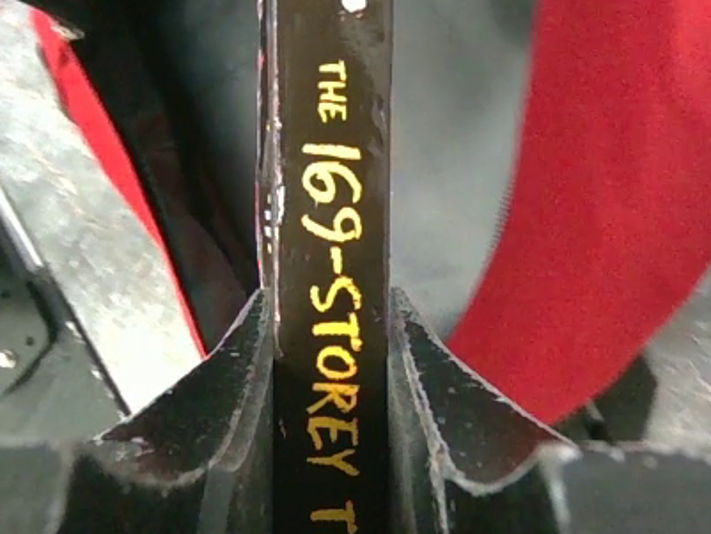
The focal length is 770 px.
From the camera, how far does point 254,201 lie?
40.5 cm

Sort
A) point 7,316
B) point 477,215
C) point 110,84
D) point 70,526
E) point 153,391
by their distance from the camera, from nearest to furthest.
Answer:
point 70,526 → point 477,215 → point 110,84 → point 153,391 → point 7,316

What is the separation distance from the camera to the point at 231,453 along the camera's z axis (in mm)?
75

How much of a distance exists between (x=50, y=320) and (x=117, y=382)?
0.068 m

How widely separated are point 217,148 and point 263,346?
1.078ft

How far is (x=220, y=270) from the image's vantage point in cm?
40.0

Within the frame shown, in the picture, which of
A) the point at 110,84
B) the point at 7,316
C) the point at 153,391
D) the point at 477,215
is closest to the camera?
the point at 477,215

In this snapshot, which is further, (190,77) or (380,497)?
(190,77)

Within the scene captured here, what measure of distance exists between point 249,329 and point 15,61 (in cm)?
49.4

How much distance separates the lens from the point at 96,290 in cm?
45.3

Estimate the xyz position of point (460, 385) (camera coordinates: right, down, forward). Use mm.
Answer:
(13, 14, 94)

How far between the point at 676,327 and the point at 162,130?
0.282m

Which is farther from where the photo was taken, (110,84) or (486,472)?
(110,84)

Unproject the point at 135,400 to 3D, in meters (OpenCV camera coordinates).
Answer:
(-0.122, 0.073, 0.427)

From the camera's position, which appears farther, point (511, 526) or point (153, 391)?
point (153, 391)

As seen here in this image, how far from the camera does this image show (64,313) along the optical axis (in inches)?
18.24

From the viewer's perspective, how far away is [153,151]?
0.410 meters

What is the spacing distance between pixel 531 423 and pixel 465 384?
1.4cm

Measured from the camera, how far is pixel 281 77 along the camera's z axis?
0.335 feet

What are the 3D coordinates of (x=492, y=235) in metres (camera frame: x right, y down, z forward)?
(0.058, -0.014, 0.329)

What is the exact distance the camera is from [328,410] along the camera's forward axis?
0.290 ft

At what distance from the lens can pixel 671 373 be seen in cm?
30.2

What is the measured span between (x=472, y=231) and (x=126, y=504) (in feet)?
1.007
